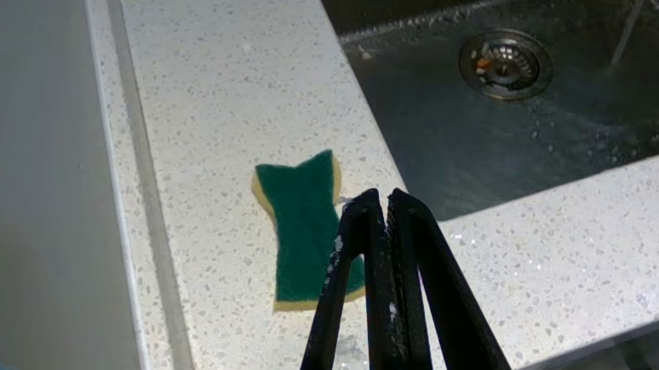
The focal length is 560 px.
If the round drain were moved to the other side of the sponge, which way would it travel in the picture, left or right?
left
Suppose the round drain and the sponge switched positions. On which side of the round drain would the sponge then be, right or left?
right
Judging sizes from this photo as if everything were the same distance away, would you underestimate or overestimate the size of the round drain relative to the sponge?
underestimate
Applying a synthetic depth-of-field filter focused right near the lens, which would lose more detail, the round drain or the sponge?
the round drain
